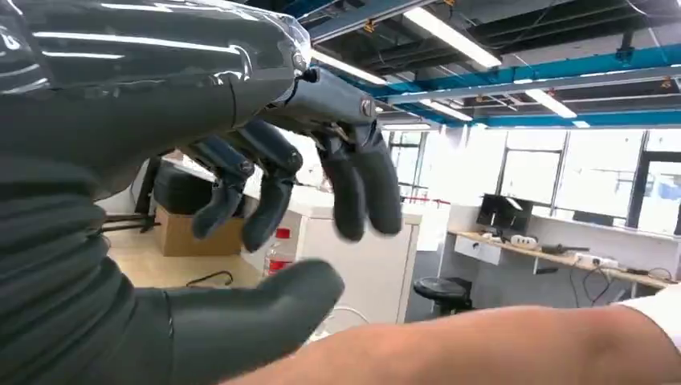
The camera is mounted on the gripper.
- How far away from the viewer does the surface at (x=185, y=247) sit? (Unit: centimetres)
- Roughly 97.6 cm
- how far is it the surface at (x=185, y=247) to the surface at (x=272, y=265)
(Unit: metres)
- Roughly 0.401 m
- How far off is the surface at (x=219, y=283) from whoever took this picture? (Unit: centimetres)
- Roughly 79.5 cm
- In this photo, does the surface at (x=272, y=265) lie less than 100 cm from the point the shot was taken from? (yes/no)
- Yes
